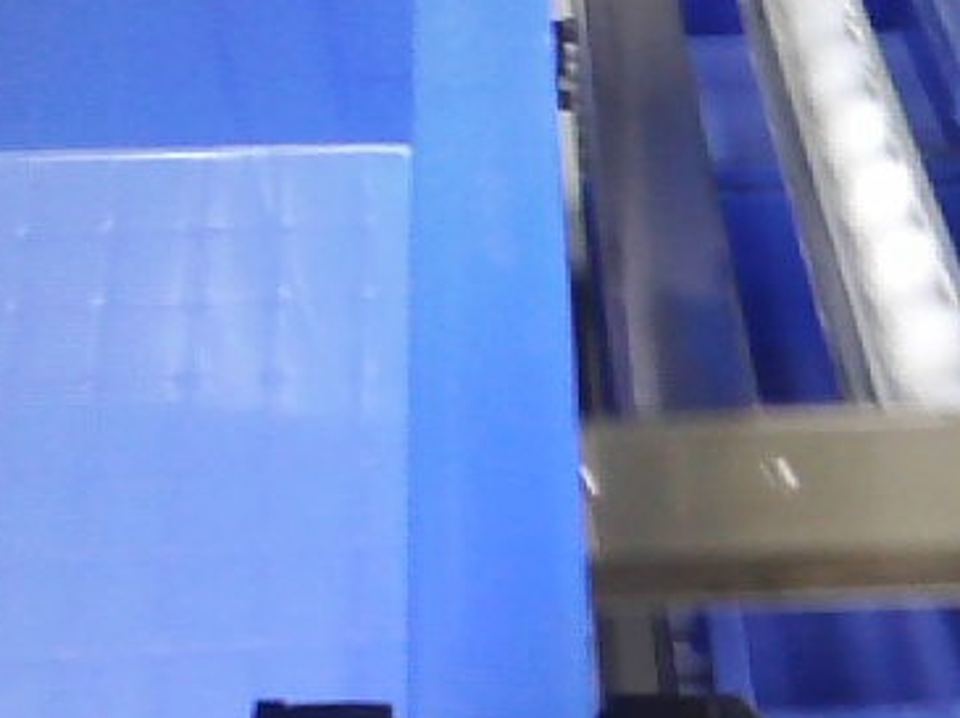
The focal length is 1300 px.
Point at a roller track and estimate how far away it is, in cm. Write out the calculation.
Location: (842, 135)
Opposite edges: (778, 149), (899, 105)
Apparent size = sqrt((899 - 778)^2 + (149 - 105)^2) = 129 px
True size ≈ 4.7 cm
Depth = focal length * true size / apparent size = 1300 * 4.7 / 129 = 47.4 cm
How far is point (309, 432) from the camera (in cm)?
29.4
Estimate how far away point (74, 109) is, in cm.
30.8
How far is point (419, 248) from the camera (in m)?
0.15
